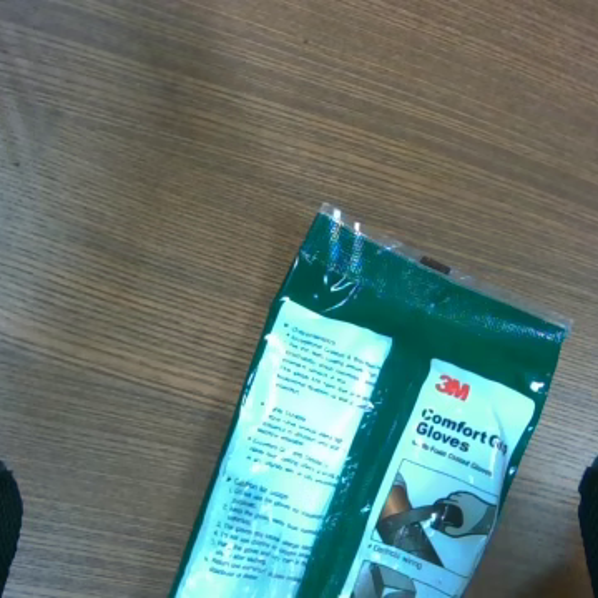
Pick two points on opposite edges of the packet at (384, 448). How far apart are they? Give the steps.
Real span ≈ 13.0 cm
Endpoints: (240, 397), (506, 492)
Span in pixels = √((506 - 240)² + (492 - 397)²) = 282 px
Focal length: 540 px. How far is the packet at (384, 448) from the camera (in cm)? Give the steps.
Distance from the camera = focal length × real span / span in pixels = 540 × 13.0 / 282 = 24.9 cm
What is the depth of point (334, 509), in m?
0.23
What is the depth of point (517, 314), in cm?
25.4
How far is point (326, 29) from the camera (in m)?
0.26
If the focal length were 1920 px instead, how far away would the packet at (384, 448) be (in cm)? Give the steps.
Distance from the camera = focal length × real span / span in pixels = 1920 × 13.0 / 282 = 88.5 cm
